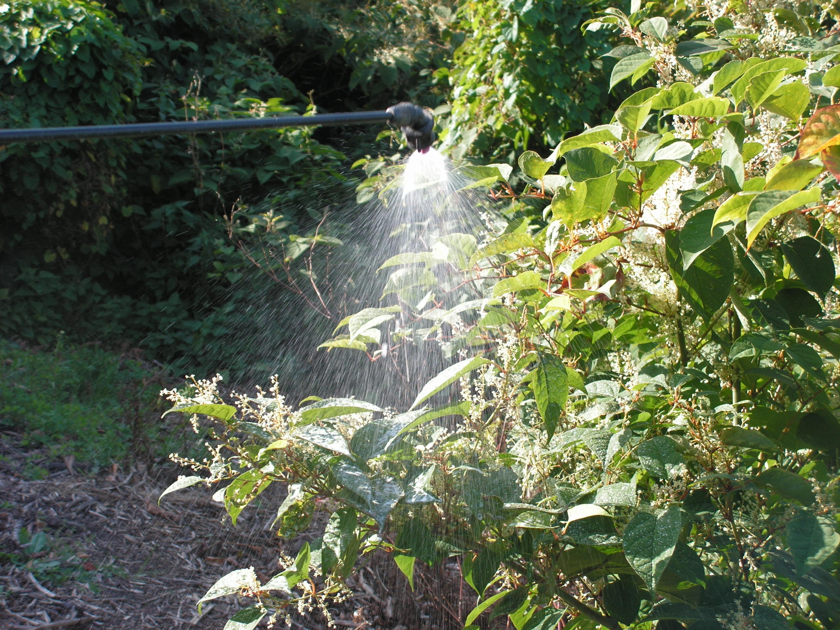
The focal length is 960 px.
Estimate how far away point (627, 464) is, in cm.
130.8
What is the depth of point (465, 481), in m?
1.241
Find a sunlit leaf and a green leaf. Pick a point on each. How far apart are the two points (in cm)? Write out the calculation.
Sunlit leaf: at (652, 543), depth: about 113.8 cm
Green leaf: at (702, 275), depth: about 121.1 cm
Offset in the image plane: about 33.0 cm
Depth offset = 121.1 - 113.8 = 7.3 cm
Total distance = sqrt(offset in the image plane^2 + depth offset^2) = sqrt(33.0^2 + 7.3^2) = 33.8 cm
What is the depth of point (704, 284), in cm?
121.2
